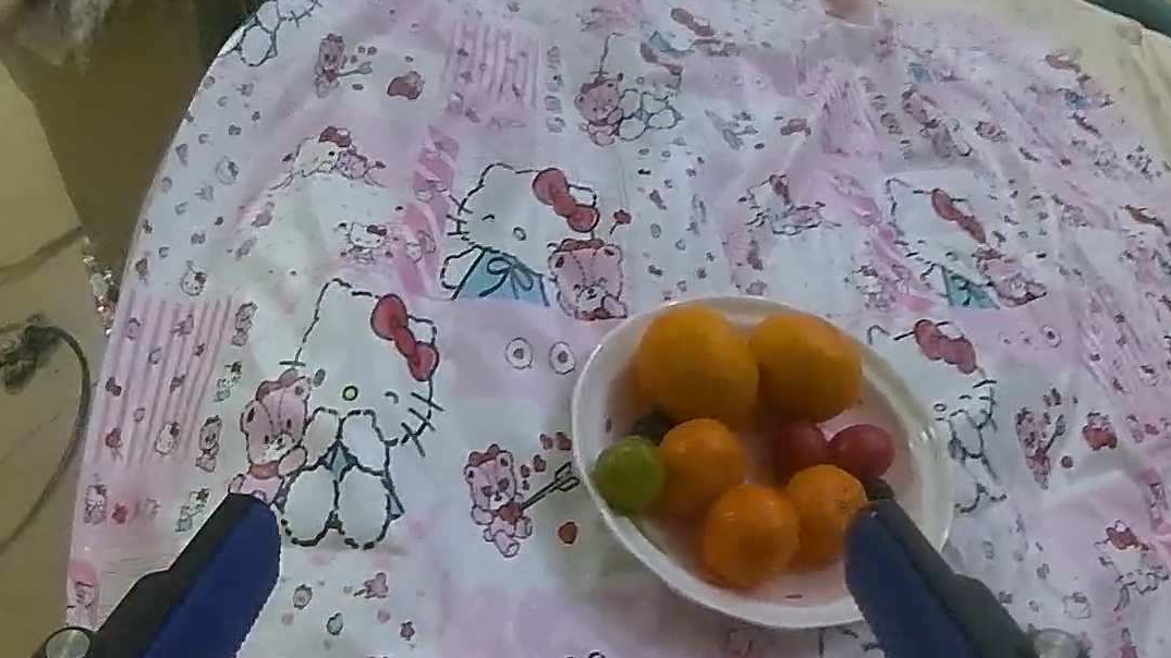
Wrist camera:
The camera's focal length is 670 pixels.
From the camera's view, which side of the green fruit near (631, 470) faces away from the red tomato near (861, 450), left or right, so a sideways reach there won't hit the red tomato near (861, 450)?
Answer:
left
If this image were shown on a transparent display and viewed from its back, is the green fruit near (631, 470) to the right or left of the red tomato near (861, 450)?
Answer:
right
